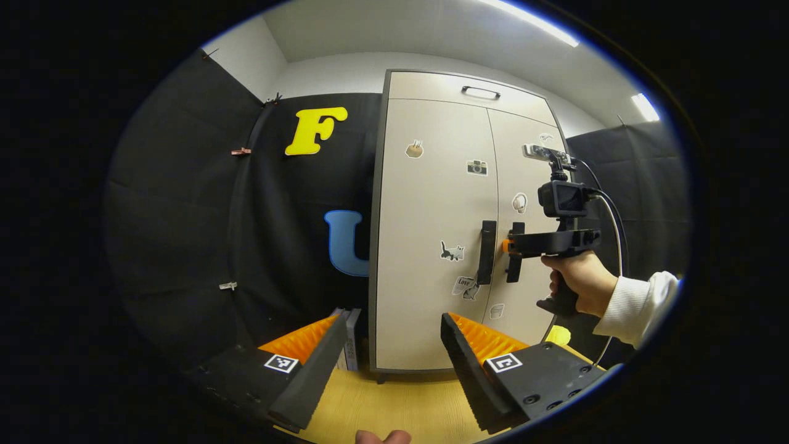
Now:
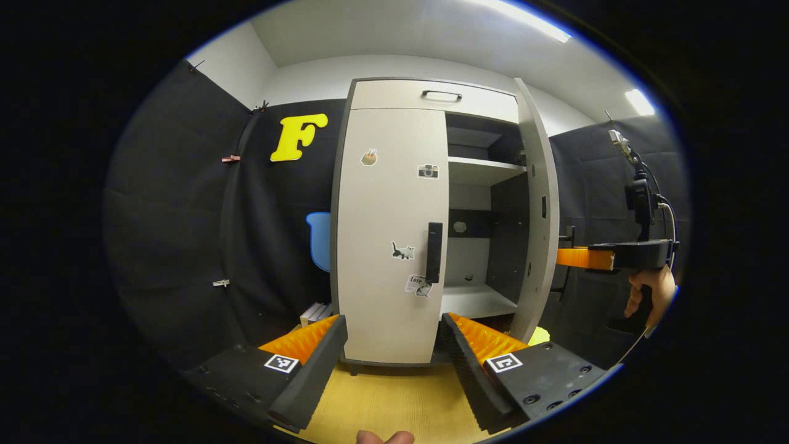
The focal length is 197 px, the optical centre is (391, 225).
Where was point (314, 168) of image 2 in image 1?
[333, 163]
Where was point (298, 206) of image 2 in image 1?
[315, 204]
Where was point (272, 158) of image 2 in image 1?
[287, 151]
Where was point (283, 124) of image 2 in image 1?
[299, 117]
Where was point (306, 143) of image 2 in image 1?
[324, 137]
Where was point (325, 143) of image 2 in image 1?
[345, 138]
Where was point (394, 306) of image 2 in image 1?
[437, 311]
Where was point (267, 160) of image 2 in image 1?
[281, 153]
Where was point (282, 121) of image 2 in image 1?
[298, 113]
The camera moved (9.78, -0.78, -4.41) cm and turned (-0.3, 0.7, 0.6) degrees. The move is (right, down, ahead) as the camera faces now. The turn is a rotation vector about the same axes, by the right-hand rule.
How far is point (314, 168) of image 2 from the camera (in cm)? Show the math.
Same point in image 1: (333, 163)
Lens distortion: too large to triangulate
Estimated depth ~ 85.1 cm
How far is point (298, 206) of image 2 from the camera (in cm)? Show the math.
Same point in image 1: (315, 204)
Lens distortion: too large to triangulate
Estimated depth ~ 85.2 cm
